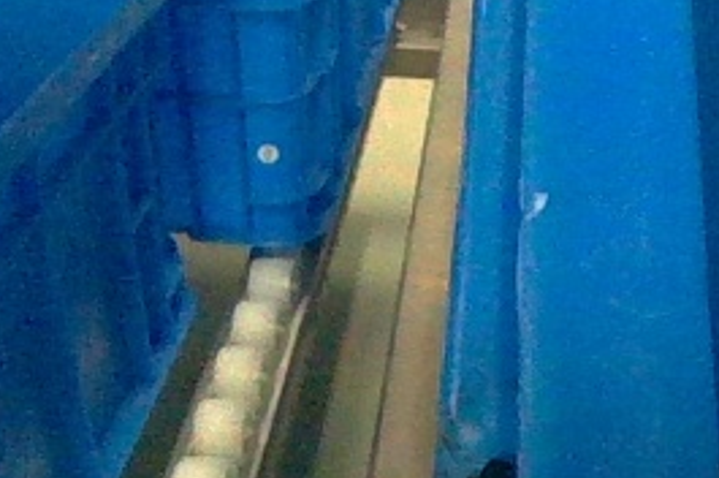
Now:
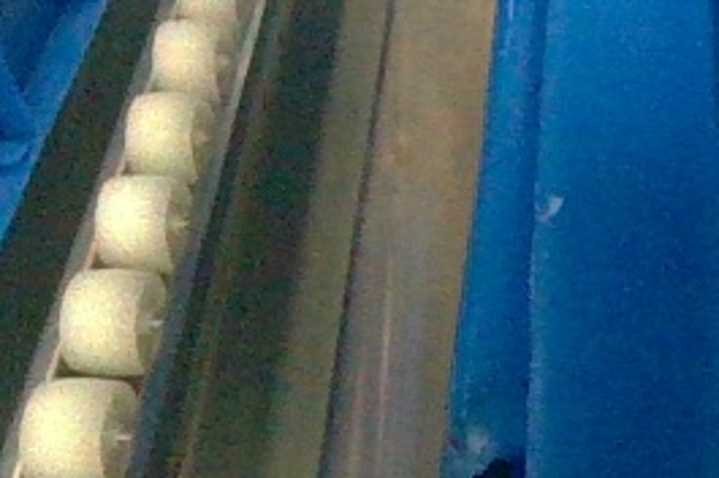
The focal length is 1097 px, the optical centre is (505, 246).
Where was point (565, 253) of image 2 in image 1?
moved
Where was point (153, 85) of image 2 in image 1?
[191, 451]
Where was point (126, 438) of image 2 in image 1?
out of view
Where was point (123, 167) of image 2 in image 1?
out of view
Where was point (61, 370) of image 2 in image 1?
out of view
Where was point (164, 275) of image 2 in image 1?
out of view
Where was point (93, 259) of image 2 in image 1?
out of view
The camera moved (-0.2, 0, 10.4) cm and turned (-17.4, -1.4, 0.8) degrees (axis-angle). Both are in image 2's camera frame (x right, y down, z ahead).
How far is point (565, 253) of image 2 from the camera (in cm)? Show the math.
Match in image 1: it moved, so can't triangulate
Depth ≈ 8.7 cm
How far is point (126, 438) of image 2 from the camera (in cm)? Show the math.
Match in image 1: out of view, so can't triangulate
Depth ≈ 29.0 cm
